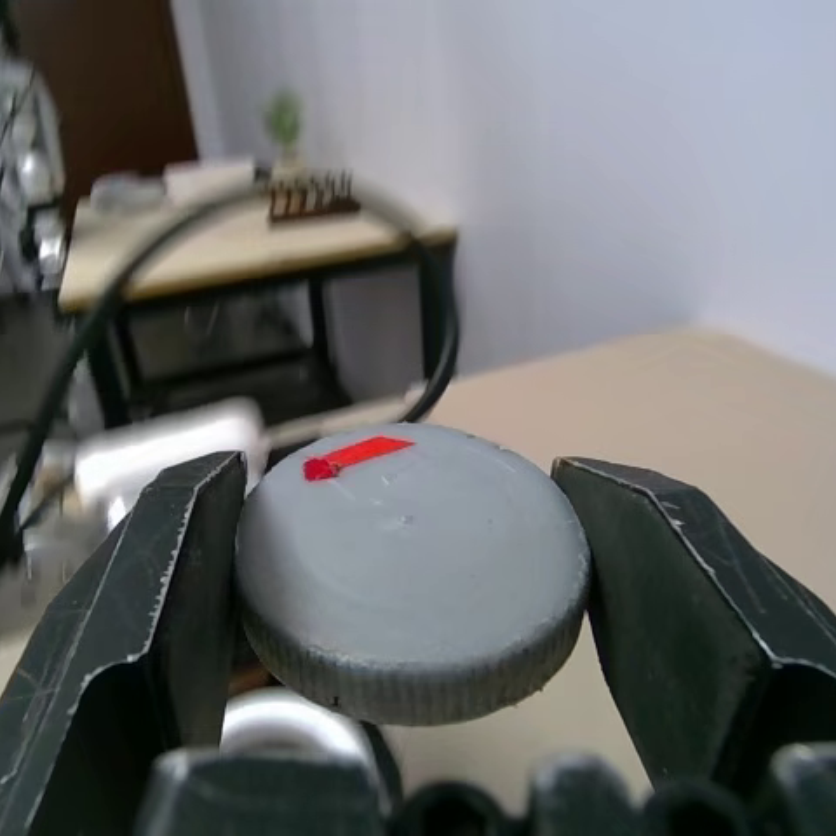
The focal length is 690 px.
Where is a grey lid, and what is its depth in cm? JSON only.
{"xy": [411, 582], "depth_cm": 8.3}
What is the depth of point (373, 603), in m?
0.080
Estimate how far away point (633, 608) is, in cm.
7.9
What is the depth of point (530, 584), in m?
0.082
